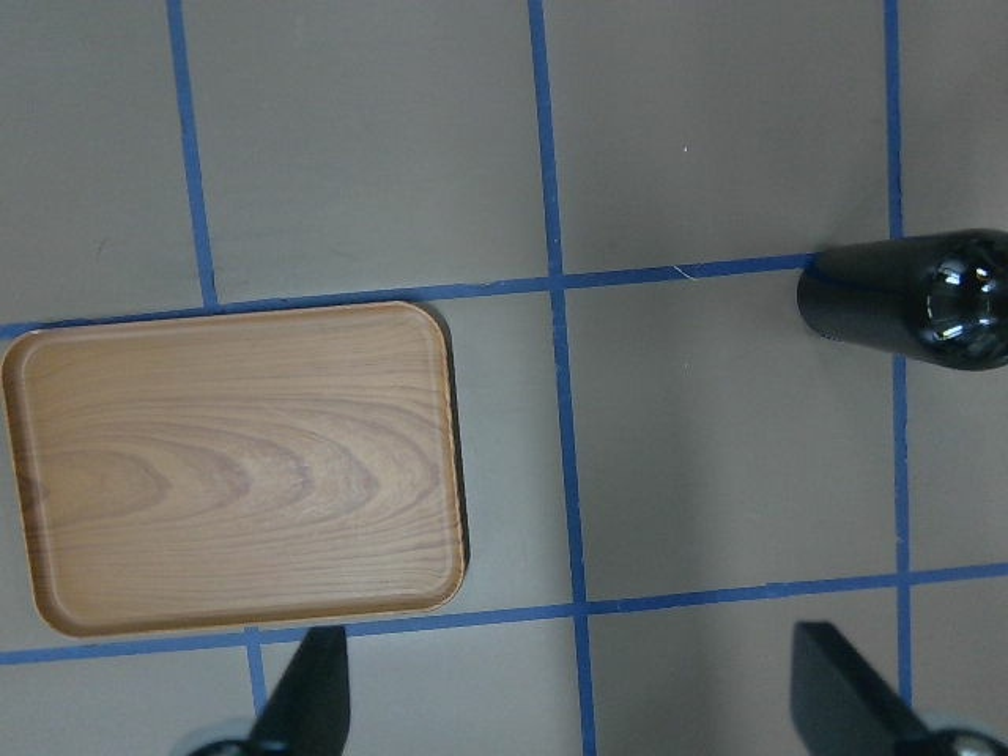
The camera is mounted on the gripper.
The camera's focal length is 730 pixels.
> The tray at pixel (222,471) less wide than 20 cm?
No.
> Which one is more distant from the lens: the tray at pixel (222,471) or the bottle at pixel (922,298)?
tray
